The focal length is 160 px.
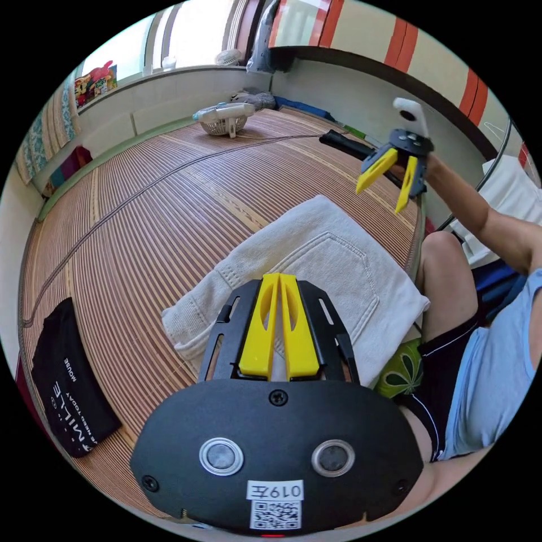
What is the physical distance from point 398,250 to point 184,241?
2.209 ft

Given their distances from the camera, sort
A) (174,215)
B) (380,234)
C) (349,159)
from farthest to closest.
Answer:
(349,159), (380,234), (174,215)

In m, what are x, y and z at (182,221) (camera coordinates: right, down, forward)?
(-0.248, -0.143, 0.373)

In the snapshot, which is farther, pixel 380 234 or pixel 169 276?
pixel 380 234

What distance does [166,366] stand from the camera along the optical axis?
22.8 cm

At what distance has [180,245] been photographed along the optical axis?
13.42 inches

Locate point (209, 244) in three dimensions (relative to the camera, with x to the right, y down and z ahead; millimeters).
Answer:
(-153, -69, 351)

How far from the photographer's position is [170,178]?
0.463 meters

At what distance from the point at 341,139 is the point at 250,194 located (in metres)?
0.967

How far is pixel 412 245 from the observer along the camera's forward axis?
1.635ft

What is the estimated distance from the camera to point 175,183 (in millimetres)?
450

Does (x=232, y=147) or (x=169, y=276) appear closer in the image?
(x=169, y=276)

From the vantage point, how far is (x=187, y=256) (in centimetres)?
33.0

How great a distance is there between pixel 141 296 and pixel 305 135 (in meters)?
1.303

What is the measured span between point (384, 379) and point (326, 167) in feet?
3.062

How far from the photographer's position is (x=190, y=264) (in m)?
0.323

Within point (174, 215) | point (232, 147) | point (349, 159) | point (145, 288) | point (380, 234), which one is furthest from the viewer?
point (349, 159)

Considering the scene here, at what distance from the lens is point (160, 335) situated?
0.822ft

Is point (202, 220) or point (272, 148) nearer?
point (202, 220)

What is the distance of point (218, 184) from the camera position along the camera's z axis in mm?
460

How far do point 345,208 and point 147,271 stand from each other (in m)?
0.624

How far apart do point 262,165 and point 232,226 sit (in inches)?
14.63

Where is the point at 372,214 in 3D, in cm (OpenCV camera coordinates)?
(38.3, -23.4, 52.4)
